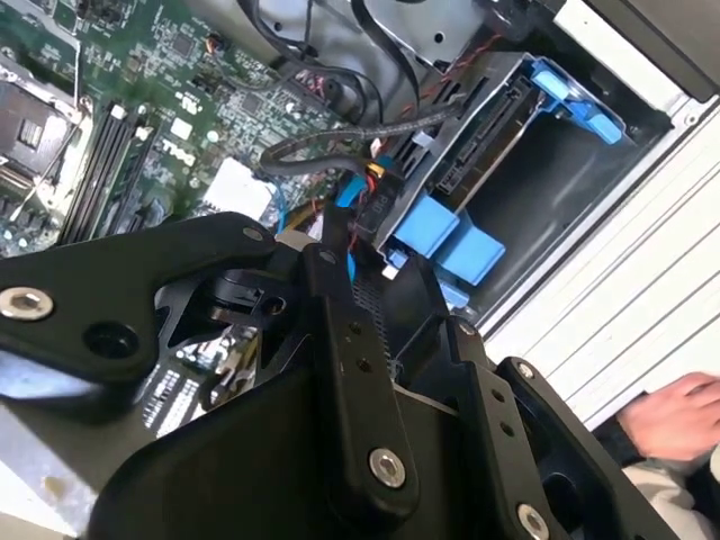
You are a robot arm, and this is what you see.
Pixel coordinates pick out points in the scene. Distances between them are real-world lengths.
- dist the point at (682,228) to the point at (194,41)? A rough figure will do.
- 411 millimetres
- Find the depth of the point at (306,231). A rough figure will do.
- 313 millimetres
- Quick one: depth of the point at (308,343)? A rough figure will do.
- 93 millimetres
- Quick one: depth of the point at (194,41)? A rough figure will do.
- 307 millimetres
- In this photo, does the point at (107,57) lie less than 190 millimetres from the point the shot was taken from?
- no
